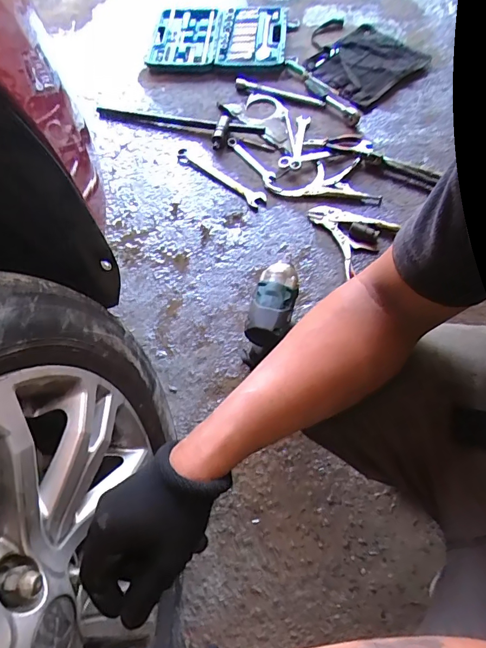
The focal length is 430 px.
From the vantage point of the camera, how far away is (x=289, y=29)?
1150 mm

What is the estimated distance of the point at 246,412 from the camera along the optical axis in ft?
1.128

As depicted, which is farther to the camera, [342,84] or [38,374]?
[342,84]

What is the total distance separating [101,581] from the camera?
0.319 metres

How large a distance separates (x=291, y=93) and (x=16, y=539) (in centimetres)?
111.3

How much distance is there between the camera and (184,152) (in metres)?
1.031

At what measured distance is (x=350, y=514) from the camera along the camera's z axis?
2.263 feet

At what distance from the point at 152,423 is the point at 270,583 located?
0.346 m

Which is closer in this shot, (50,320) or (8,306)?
(8,306)

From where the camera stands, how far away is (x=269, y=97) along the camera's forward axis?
42.81 inches

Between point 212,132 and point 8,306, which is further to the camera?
point 212,132

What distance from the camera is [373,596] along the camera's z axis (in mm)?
633

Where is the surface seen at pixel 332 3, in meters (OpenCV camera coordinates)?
(0.253, -0.908, 1.216)

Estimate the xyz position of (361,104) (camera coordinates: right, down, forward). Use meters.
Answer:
(0.292, -0.541, 1.057)

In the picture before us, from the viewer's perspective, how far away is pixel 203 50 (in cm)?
113.4

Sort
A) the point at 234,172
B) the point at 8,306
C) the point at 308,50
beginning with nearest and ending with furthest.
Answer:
the point at 8,306 < the point at 234,172 < the point at 308,50

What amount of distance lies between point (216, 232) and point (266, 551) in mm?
627

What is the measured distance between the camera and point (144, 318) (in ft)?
2.841

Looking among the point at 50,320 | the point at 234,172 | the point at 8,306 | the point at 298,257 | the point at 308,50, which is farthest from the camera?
the point at 308,50

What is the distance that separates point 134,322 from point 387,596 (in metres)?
0.634

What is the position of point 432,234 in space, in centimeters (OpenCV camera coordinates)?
(13.9, -6.5, 31.4)

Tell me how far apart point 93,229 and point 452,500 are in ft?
1.260

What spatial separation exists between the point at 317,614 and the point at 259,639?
86 millimetres
